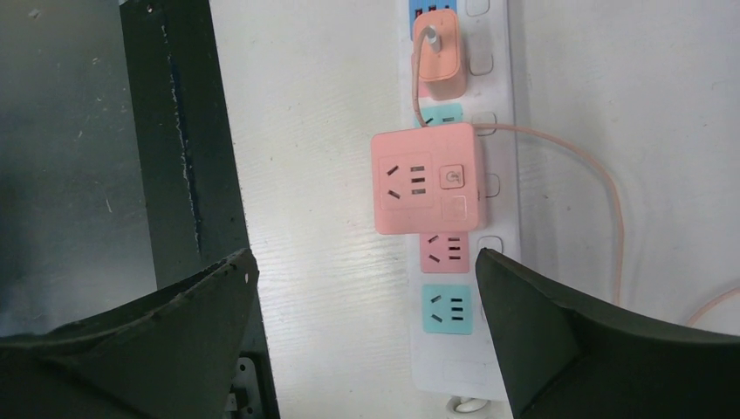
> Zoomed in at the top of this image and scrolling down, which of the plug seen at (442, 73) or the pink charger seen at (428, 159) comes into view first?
the plug
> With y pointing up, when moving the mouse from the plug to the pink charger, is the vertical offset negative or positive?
negative
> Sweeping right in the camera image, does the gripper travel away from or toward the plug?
toward
